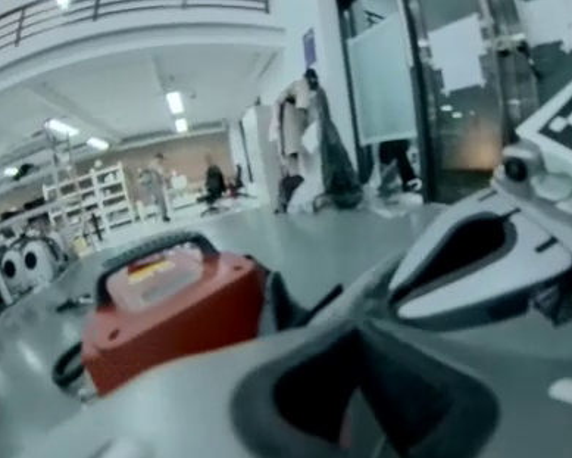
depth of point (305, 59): 2.4 m
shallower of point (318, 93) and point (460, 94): Point (460, 94)
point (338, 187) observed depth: 2.2 m
